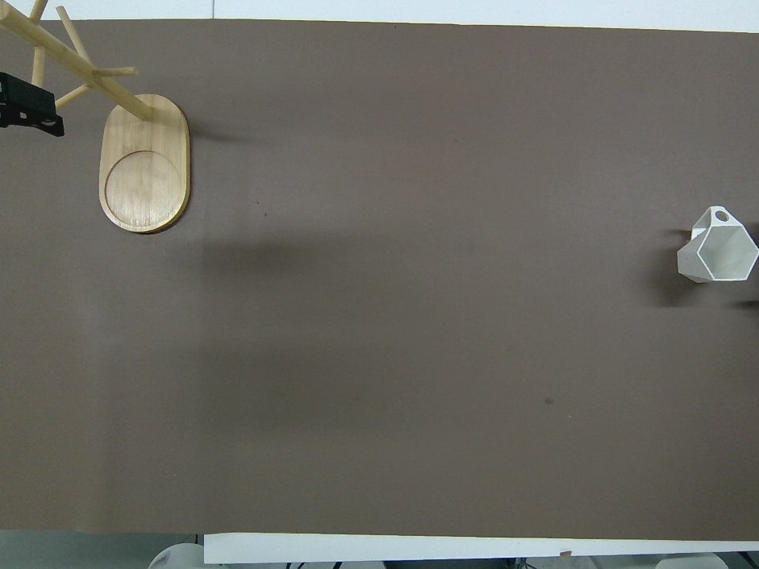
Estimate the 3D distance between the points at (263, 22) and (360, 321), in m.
0.508
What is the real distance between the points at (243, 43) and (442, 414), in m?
0.667
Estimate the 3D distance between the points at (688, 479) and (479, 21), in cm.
78.7
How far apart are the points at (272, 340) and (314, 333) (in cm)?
6.6
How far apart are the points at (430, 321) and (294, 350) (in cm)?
21.4
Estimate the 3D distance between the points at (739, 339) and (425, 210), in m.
0.523
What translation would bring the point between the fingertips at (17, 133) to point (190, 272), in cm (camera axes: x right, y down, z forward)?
5.6, 14.3, 26.7
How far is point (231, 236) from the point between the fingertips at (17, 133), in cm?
31.0
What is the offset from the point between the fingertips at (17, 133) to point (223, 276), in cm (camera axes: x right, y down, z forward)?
10.4, 15.0, 27.1
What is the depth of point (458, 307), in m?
0.849
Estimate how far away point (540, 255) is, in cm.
85.8
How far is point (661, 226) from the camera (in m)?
0.857
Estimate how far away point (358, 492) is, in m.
0.819
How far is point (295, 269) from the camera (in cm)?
85.1
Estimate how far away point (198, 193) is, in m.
0.852
